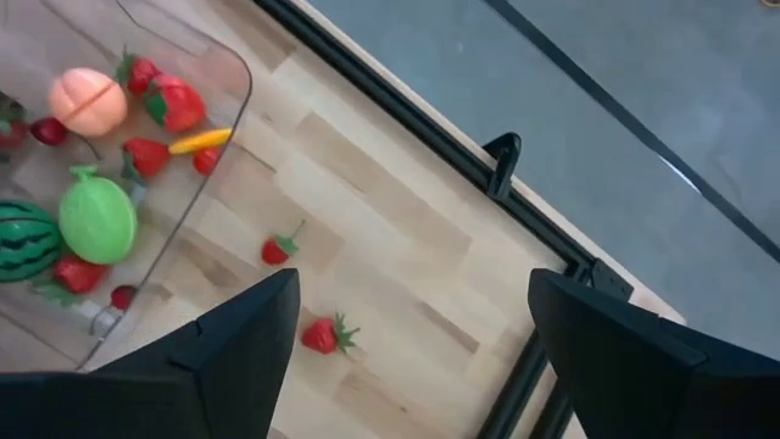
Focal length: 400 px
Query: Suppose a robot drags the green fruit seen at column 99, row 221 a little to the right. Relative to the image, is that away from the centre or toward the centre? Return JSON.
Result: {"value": "toward the centre"}
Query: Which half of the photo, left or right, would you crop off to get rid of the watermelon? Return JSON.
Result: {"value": "left"}
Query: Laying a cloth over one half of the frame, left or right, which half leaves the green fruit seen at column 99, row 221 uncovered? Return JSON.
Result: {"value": "right"}
